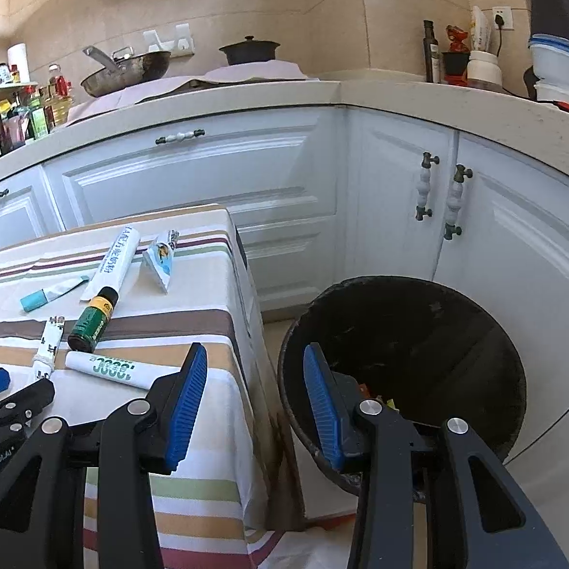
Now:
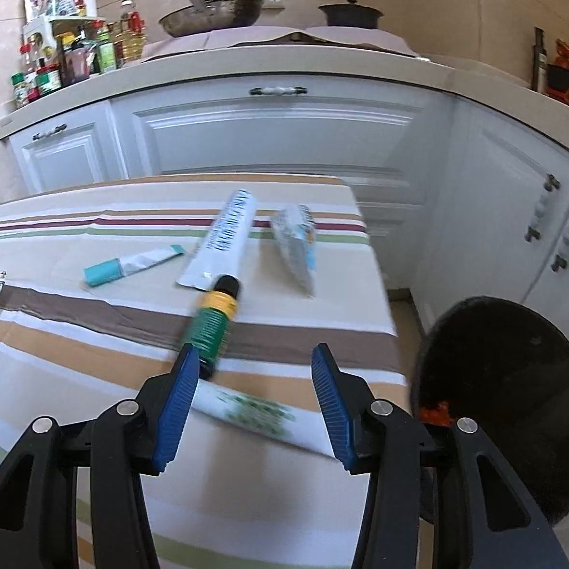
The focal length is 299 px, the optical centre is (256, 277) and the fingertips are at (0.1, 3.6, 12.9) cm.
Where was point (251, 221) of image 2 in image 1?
[134, 250]
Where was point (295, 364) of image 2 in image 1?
[147, 338]
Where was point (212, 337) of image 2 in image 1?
[88, 323]
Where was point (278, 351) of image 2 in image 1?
[138, 331]
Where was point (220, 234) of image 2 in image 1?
[108, 261]
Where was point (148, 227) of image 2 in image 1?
[67, 267]
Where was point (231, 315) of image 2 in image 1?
[105, 311]
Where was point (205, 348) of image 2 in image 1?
[83, 329]
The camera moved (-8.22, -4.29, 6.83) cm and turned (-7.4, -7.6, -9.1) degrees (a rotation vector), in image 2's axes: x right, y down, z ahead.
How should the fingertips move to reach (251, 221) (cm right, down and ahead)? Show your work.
Same point in image 1: (134, 250)
Lens distortion: too large to triangulate
Depth by eye ≈ 25.8 cm
Right of the camera = (x − centre x) × depth ÷ focal length = (251 − 256) × 25.8 ÷ 299 = -0.4 cm
Down from the camera = (y − centre y) × depth ÷ focal length = (221 − 277) × 25.8 ÷ 299 = -4.8 cm
From the fingertips = (right, down, depth) − fingertips = (-0.4, -4.8, 25.8) − (0.1, 3.6, 12.9) = (-0.5, -8.4, 12.9) cm
Would the fingertips close on that exact spot? no
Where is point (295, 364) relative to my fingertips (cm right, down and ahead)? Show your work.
Same point in image 1: (147, 338)
Lens distortion: too large to triangulate
Depth by eye ≈ 16.4 cm
Right of the camera ≈ 2.2 cm
Down from the camera ≈ 5.0 cm
From the fingertips = (right, down, depth) − fingertips = (2.2, 5.0, 16.4) − (0.1, 3.6, 12.9) = (2.1, 1.4, 3.5) cm
Would the fingertips close on that exact spot? no
